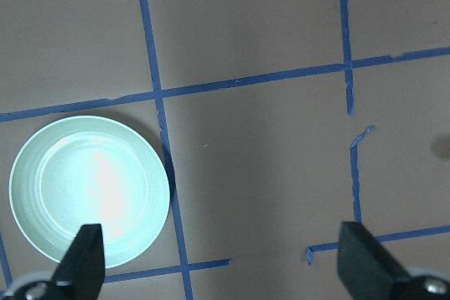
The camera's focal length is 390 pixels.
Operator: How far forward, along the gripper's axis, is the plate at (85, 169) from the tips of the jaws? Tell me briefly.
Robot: 32.7cm more.
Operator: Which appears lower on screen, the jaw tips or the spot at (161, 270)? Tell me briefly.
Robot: The spot at (161, 270) is lower in the photo.
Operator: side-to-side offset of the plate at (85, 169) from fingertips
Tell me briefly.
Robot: 15.3cm left, roughly.
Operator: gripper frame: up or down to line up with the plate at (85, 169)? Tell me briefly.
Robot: You'd move down.
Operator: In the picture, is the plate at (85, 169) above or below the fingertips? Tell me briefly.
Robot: The plate at (85, 169) appears above the fingertips in the picture.
